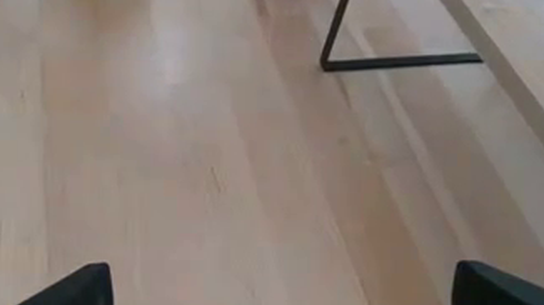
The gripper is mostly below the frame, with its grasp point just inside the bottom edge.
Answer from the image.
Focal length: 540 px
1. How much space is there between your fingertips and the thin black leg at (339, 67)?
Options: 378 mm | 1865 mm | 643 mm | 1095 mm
378 mm
